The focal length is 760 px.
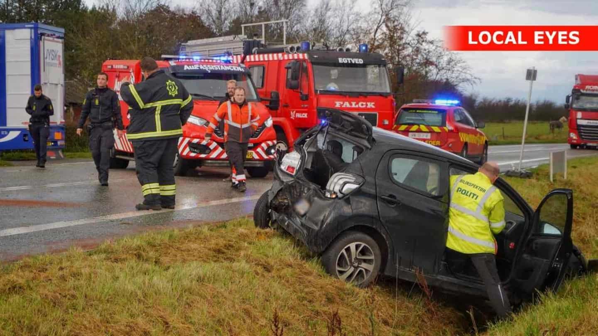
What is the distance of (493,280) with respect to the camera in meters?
6.91

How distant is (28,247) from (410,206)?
3679 mm

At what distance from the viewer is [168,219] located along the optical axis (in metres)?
9.31

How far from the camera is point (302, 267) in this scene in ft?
22.8

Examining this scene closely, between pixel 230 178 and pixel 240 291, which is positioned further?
pixel 230 178

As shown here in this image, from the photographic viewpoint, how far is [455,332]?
23.8 feet

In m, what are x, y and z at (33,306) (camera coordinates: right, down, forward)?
(-1.86, 0.97, 5.33)

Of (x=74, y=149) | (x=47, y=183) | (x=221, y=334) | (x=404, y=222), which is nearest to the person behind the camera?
(x=221, y=334)

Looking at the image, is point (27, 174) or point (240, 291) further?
point (27, 174)

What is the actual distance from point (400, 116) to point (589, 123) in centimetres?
1811

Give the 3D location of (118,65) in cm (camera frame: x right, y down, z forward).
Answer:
(-379, -215, 1597)

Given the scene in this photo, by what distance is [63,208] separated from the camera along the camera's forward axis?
998 cm

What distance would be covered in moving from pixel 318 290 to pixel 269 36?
41.5 metres

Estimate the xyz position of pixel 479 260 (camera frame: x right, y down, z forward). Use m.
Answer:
(1.64, 0.84, 6.90)

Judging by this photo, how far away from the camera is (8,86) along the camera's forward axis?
1827cm

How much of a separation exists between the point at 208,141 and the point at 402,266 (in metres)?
6.99

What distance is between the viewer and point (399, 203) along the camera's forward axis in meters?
6.89

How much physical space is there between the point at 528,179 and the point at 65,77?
33.8 m

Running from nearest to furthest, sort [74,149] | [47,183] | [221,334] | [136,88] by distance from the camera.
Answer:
1. [221,334]
2. [136,88]
3. [47,183]
4. [74,149]

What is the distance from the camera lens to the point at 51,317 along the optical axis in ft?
17.2

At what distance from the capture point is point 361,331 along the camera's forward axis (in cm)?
623

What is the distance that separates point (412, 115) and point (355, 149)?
12.7 m
